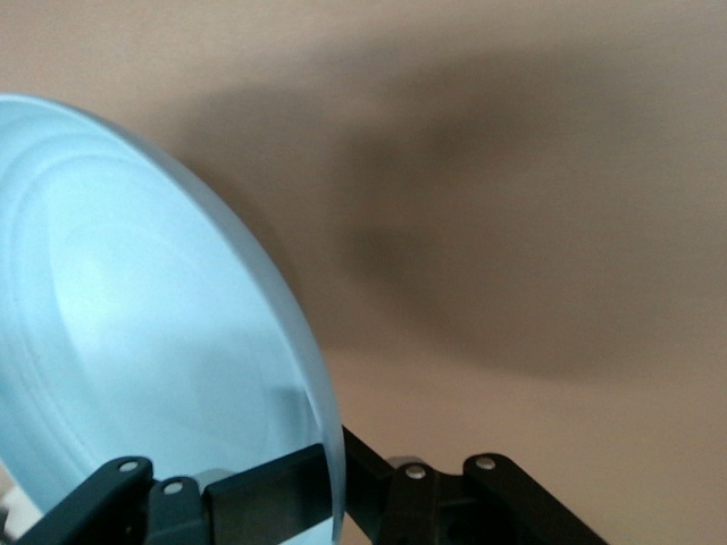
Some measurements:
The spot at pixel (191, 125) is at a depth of 13 inches.
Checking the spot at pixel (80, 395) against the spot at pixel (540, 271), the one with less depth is the spot at pixel (80, 395).
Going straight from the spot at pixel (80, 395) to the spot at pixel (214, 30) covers 9 inches.
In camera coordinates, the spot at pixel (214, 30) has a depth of 11 inches.
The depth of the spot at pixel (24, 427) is 8 inches.
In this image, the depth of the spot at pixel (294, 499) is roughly 4 inches.
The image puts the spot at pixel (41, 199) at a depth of 6 inches.
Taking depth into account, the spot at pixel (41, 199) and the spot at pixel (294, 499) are 5 inches apart.
